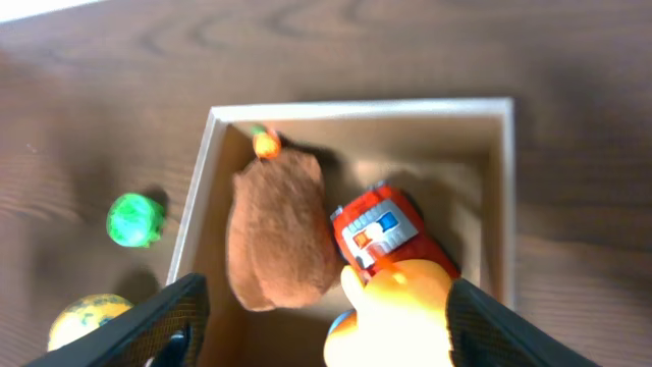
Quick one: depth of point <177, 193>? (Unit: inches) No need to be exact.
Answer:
14in
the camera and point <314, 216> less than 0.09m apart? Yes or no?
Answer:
No
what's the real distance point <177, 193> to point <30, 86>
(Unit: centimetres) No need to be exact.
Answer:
37cm
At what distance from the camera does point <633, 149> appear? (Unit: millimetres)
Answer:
231mm
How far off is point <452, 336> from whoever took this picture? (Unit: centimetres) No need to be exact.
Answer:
9cm
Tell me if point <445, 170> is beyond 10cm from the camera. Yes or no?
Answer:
Yes
